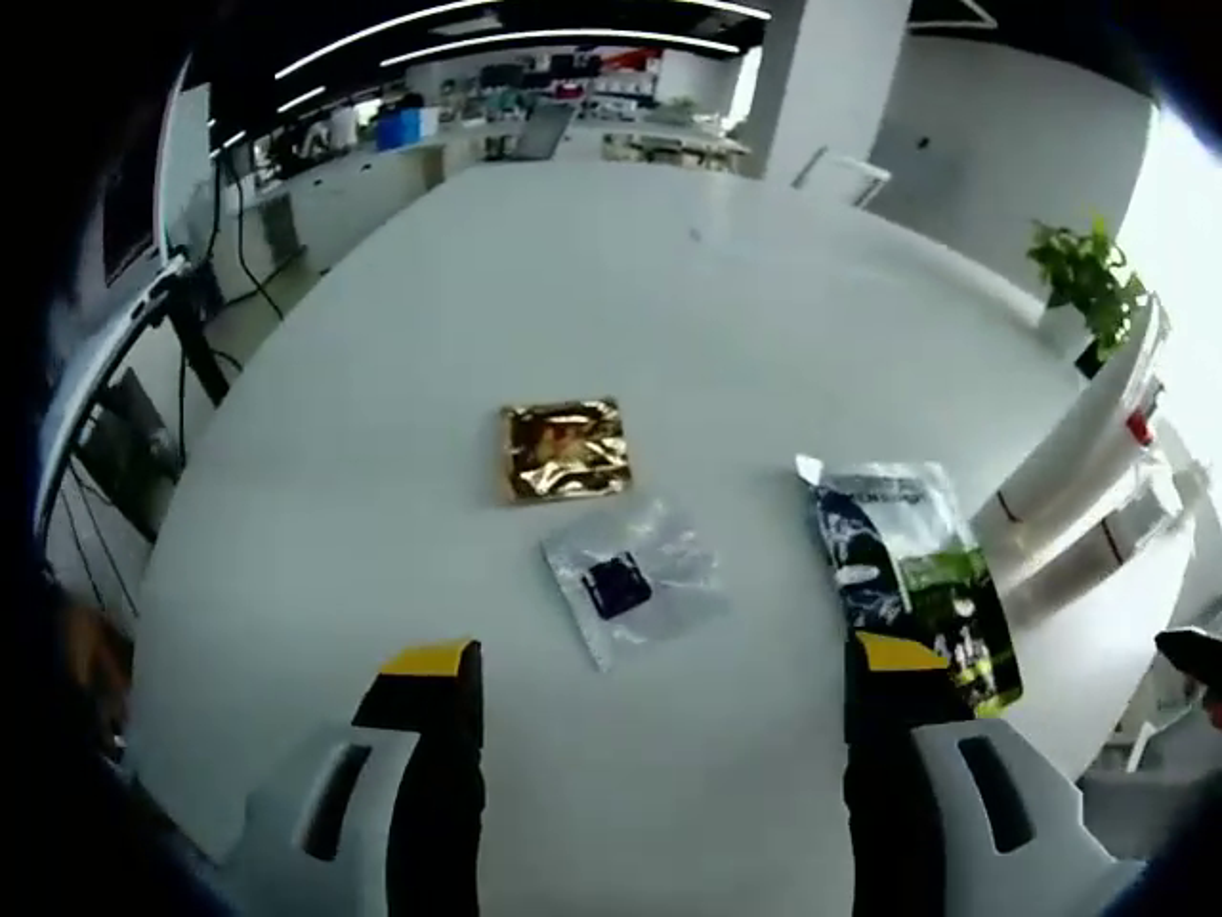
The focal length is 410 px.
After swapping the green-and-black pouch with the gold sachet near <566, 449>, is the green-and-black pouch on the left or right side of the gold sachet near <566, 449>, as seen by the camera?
left

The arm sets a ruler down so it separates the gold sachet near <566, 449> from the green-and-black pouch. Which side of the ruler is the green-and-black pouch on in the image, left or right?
right

